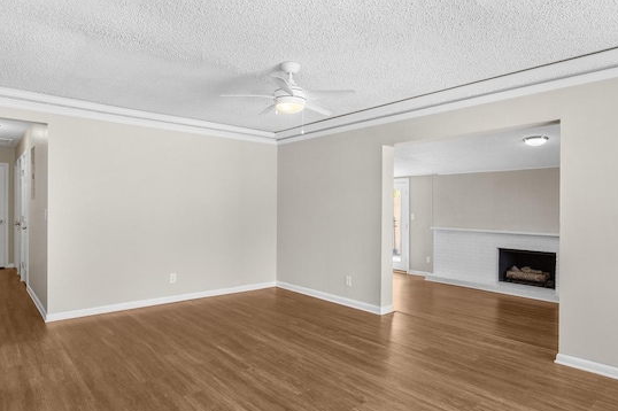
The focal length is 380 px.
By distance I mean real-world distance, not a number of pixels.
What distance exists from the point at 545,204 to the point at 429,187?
2.14 metres

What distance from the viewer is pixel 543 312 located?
4884 millimetres

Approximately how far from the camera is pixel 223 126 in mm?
5623

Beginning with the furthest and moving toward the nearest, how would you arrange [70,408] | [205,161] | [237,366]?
1. [205,161]
2. [237,366]
3. [70,408]

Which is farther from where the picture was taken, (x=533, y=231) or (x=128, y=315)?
(x=533, y=231)

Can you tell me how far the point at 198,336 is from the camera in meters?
3.86

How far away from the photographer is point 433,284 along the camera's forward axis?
6.83m

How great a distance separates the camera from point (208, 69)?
335 cm

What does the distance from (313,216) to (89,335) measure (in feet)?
10.4

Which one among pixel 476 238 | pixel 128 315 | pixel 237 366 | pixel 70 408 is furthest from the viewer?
pixel 476 238

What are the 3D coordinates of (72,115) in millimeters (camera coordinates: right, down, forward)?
(-2737, -1045, 4501)

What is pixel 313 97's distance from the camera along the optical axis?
3709 millimetres

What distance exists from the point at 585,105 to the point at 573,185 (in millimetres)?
667

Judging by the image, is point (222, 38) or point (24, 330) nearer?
point (222, 38)

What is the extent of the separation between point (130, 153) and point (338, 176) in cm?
274

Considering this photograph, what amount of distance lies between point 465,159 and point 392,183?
2.07 metres

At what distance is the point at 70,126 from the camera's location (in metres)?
4.50

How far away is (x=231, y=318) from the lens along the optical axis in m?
4.51

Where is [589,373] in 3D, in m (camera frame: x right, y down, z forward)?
(2.25, 1.35, 3.05)

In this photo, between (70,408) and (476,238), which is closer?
(70,408)

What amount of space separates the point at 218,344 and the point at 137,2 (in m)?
2.86

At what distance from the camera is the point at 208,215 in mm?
5636

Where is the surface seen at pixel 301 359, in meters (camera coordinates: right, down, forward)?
(-0.06, 1.33, 3.29)
